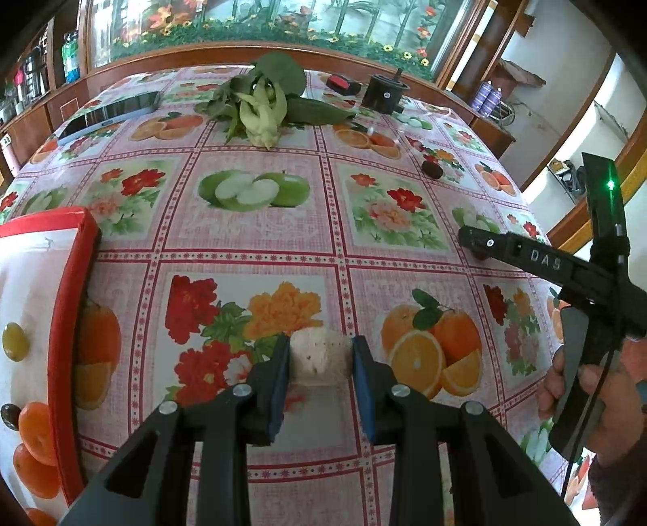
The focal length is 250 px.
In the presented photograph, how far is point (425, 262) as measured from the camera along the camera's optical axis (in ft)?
0.61

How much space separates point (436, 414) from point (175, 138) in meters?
0.30

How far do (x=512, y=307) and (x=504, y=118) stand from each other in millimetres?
1541

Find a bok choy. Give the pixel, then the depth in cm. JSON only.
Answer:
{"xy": [263, 105], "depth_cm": 18.6}

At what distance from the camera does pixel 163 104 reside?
0.758 ft

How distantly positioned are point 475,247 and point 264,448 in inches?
8.17

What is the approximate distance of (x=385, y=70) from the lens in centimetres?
82.8

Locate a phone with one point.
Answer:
(109, 115)

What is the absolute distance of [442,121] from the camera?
0.39 metres

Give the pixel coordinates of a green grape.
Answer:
(15, 342)

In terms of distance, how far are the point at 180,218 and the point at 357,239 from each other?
12.8 centimetres

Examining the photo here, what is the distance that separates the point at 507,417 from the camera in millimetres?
134

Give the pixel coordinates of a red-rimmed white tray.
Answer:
(67, 344)

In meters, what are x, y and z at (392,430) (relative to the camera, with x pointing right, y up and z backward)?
(0.022, -0.045, -0.062)

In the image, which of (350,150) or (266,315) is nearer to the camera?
(266,315)

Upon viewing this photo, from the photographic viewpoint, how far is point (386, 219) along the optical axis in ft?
0.64

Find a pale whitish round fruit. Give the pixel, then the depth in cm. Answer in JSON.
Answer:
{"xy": [320, 358], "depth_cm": 10.3}

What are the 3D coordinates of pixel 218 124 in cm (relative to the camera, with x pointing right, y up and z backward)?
(-11.2, 17.1, -22.0)

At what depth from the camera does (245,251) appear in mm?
151

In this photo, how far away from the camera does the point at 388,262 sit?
17.4cm

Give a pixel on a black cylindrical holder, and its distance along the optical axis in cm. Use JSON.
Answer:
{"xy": [384, 95], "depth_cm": 31.3}

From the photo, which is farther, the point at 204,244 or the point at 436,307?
the point at 436,307

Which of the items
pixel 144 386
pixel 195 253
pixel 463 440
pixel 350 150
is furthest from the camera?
pixel 350 150
